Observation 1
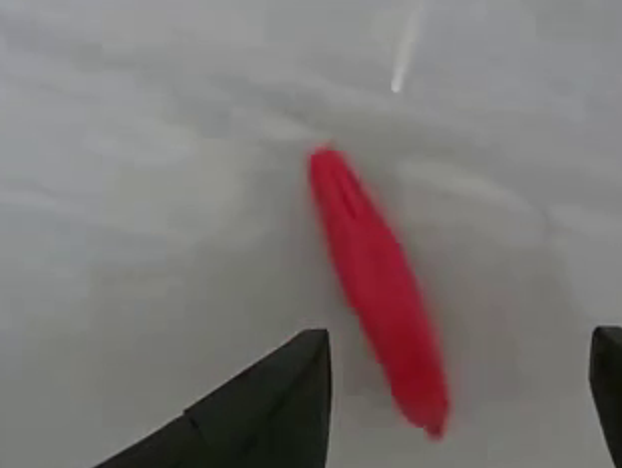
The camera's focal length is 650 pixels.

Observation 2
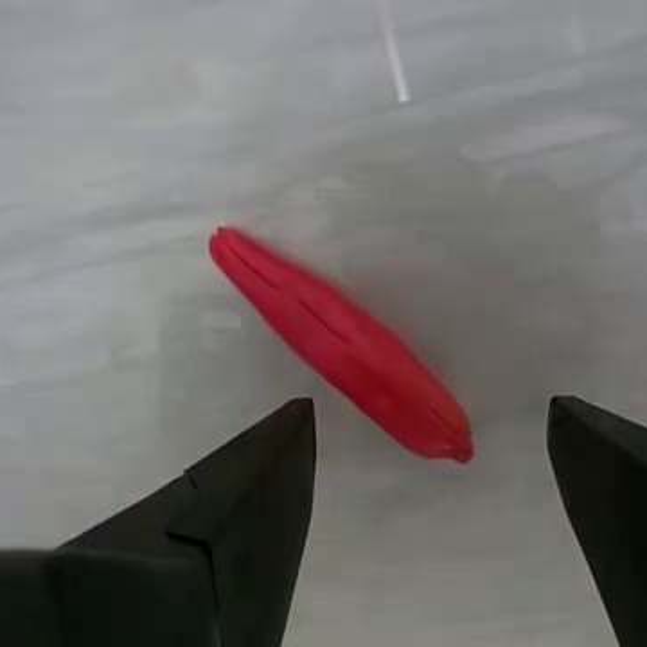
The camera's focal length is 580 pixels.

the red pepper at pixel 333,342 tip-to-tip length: 2.5 inches
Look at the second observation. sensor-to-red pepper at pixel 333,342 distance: 4.1 inches
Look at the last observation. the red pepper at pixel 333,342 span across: 0.6 inches
